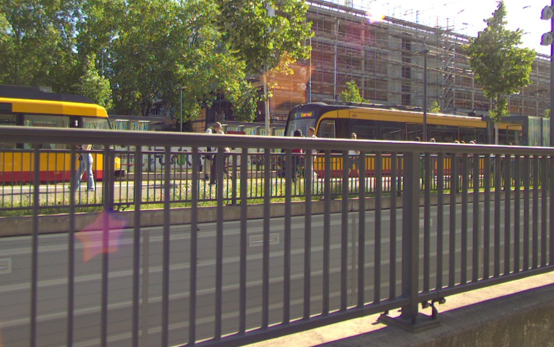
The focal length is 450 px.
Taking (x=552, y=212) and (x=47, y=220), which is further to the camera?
(x=47, y=220)

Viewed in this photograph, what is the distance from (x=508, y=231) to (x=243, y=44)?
24.6ft

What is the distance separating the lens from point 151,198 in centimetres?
902

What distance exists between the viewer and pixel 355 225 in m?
10.8

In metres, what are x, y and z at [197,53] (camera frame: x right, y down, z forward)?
(-7.49, -10.78, 41.22)

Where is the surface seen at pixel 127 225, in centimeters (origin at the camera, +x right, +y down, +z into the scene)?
(-255, 85, 747)

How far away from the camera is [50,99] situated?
14970 millimetres

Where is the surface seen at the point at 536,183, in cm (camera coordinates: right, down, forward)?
(193, 7, 369)

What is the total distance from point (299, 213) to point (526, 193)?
6253 mm

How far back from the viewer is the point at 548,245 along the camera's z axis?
3745mm

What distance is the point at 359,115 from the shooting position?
20.2 meters

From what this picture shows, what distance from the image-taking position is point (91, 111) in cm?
1591

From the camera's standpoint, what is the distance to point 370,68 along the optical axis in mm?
69822

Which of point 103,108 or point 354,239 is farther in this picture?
point 103,108

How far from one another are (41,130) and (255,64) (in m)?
9.28

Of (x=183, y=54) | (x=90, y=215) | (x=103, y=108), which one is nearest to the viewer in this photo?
(x=90, y=215)

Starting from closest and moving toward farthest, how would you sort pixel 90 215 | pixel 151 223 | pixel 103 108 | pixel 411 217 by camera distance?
pixel 411 217 → pixel 90 215 → pixel 151 223 → pixel 103 108

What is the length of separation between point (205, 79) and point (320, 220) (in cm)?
3258

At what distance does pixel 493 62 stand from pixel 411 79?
191ft

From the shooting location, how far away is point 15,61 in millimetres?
42800

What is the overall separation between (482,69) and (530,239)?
48.0ft

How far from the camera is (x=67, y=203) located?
804 centimetres

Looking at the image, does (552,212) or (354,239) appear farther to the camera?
(354,239)
